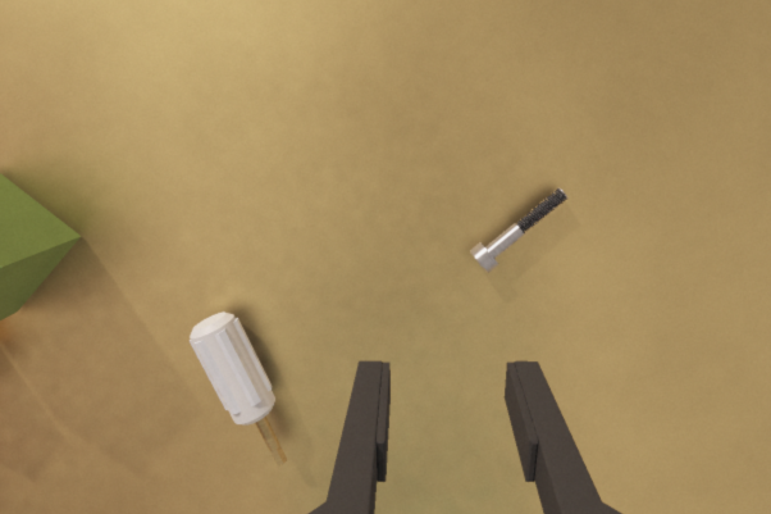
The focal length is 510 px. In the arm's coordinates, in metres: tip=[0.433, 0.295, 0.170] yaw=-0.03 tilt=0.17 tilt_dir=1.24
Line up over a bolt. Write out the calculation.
Bolt: pixel (516, 231)
Where the gripper would land: (416, 249)
Error right in the picture ≈ 0.051 m
Error up in the picture ≈ 0.012 m
Picture right, in the arm's axes = (cos(yaw), sin(yaw)) = (cos(-0.03), sin(-0.03)) = (1.000, -0.030)
Picture up, in the arm's axes = (-sin(yaw), cos(yaw)) = (0.030, 1.000)
Move = error right × picture right + error up × picture up = 0.051 × (1.000, -0.030) + 0.012 × (0.030, 1.000) = (0.051, 0.010) m
Goal = tip + move = (0.433, 0.295) + (0.051, 0.010) = (0.484, 0.305) m
Length of the move = √(0.051² + 0.010²) = 0.052 m
Already lined up (within 0.02 m)? 0.052 ≥ 0.02, so no
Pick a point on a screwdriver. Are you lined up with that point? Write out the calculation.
Screwdriver: pixel (237, 374)
Where the gripper would land: (416, 249)
Error right in the picture ≈ -0.090 m
Error up in the picture ≈ -0.058 m
Picture right, in the arm's axes = (cos(yaw), sin(yaw)) = (cos(-0.03), sin(-0.03)) = (1.000, -0.030)
Picture up, in the arm's axes = (-sin(yaw), cos(yaw)) = (0.030, 1.000)
Move = error right × picture right + error up × picture up = -0.090 × (1.000, -0.030) + (-0.058) × (0.030, 1.000) = (-0.092, -0.055) m
Goal = tip + move = (0.433, 0.295) + (-0.092, -0.055) = (0.341, 0.240) m
Length of the move = √((-0.092)² + (-0.055)²) = 0.107 m
Lined up (within 0.02 m)? 0.107 ≥ 0.02, so no
